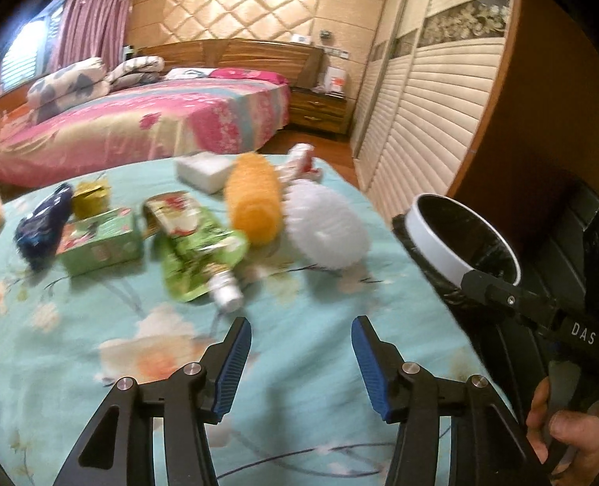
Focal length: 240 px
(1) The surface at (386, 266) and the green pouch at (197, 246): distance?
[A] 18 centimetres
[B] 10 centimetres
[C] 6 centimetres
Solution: [A] 18 centimetres
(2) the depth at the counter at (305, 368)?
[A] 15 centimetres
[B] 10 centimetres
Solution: [A] 15 centimetres
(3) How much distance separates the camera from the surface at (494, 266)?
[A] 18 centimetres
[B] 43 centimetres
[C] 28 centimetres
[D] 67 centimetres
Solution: [C] 28 centimetres
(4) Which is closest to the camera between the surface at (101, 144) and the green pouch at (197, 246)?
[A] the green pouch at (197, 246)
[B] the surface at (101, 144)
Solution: [A] the green pouch at (197, 246)
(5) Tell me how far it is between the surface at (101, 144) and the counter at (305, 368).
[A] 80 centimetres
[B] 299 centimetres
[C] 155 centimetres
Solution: [A] 80 centimetres
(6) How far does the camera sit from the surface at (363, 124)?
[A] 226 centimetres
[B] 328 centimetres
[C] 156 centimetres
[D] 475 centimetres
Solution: [C] 156 centimetres
